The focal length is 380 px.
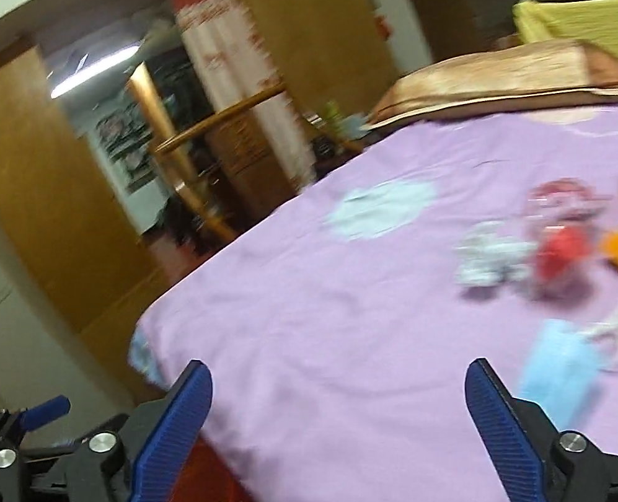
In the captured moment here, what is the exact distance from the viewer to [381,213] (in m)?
0.47

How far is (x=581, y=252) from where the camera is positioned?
0.22 m

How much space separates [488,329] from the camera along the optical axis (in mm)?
243

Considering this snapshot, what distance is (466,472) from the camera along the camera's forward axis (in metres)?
0.17

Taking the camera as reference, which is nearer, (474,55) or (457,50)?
(474,55)

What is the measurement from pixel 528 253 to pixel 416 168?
32.0 centimetres

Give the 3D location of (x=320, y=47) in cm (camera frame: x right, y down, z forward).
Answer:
(5.0, -129.8, 218.6)

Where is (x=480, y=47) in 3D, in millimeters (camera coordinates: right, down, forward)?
(1088, -1352, 2057)

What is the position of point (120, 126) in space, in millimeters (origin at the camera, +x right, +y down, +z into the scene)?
(-2723, -1782, 4793)

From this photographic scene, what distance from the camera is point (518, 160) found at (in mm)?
437

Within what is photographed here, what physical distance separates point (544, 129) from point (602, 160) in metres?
0.16

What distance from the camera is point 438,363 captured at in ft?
0.78

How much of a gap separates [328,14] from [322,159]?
103.8 cm

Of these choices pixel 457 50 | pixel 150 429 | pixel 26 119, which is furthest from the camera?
pixel 457 50

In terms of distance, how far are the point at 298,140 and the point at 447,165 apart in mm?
1729

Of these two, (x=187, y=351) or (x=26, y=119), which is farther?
(x=26, y=119)

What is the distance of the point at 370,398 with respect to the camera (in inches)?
9.34

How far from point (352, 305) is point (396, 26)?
2737mm

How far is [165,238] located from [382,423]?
479.2 centimetres

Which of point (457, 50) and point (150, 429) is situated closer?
point (150, 429)

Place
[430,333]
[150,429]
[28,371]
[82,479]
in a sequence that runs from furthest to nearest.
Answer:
[28,371] > [430,333] > [150,429] > [82,479]

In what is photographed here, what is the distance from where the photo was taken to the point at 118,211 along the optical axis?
1646 millimetres

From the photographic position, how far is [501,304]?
256mm
